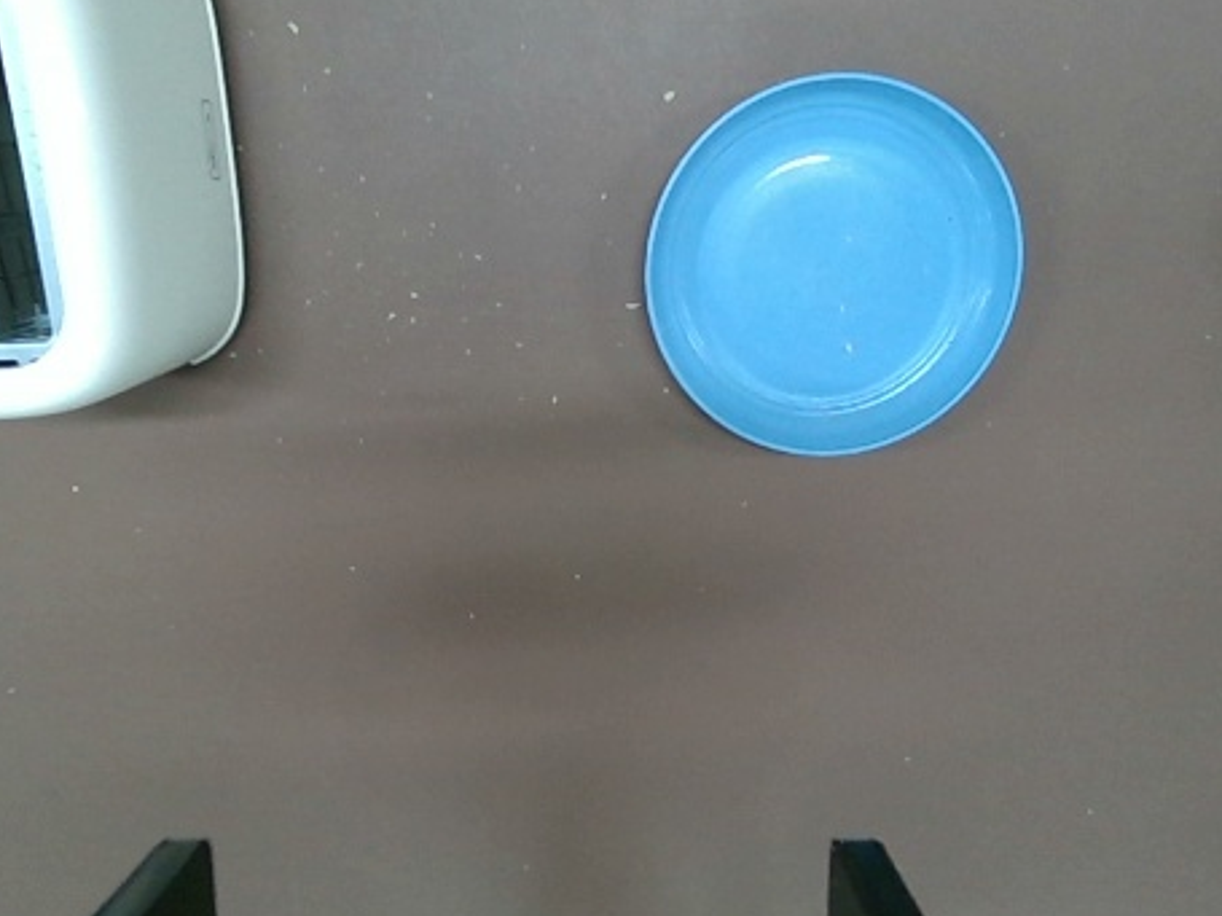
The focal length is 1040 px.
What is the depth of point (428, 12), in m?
0.531
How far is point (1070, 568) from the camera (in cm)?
61.7
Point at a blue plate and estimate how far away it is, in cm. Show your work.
Position in the image: (836, 243)
Edges: (697, 402), (972, 126)
Apparent size = sqrt((972 - 697)^2 + (402 - 126)^2) = 390 px
Real size ≈ 19.8 cm
Distance = focal length * real size / apparent size = 1040 * 19.8 / 390 = 52.8 cm
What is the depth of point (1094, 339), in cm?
57.9
